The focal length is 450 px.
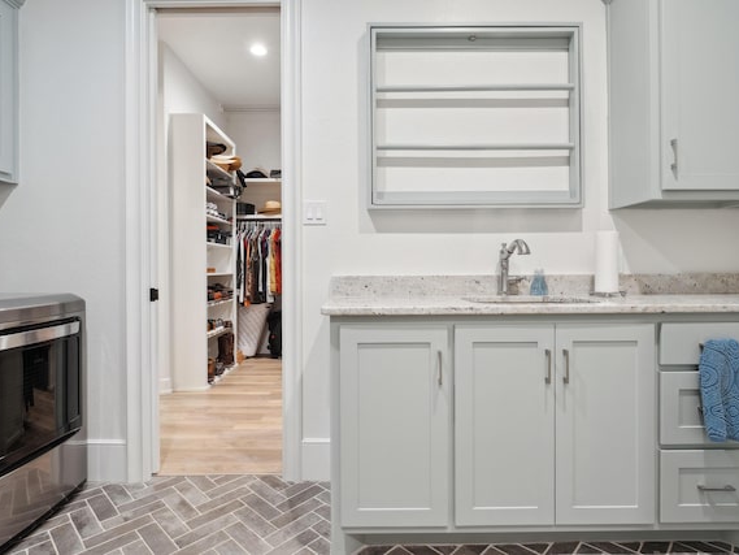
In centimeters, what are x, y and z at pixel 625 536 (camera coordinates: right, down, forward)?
(96, 97, 171)

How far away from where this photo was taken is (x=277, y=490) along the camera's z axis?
2068mm

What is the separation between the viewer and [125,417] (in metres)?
2.16

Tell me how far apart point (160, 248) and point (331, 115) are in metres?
2.08

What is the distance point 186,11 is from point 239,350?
3485mm

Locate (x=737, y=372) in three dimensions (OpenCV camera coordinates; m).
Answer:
(1.27, 0.33, 1.58)

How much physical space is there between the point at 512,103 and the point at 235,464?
228 cm

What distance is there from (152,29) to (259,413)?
2368mm

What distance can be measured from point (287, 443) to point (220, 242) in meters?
2.63

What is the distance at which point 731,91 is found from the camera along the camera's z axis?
1837mm

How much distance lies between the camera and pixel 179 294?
3701 mm

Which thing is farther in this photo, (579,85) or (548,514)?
(579,85)

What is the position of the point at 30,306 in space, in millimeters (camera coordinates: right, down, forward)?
(-1311, 110, 1715)

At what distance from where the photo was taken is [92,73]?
84.1 inches

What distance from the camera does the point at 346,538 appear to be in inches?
64.4

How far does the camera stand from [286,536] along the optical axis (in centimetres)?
172

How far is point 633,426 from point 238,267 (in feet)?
12.5

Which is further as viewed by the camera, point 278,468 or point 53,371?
point 278,468

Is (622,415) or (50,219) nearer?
(622,415)

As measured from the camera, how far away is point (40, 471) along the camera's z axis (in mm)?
1778

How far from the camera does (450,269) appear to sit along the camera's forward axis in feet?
7.12
